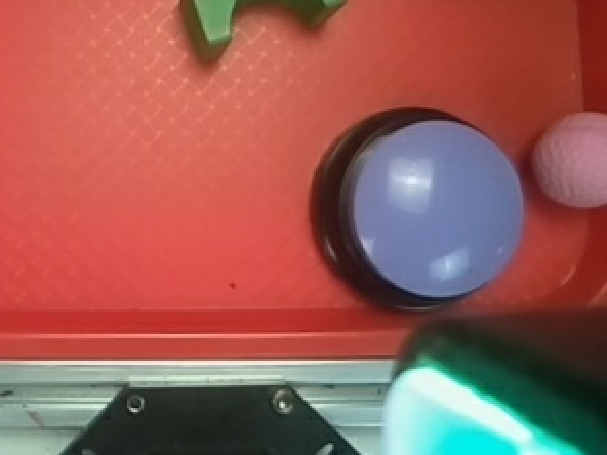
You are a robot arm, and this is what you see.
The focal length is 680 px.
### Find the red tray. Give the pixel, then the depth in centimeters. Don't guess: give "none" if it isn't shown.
<35, 238>, 28.4 cm

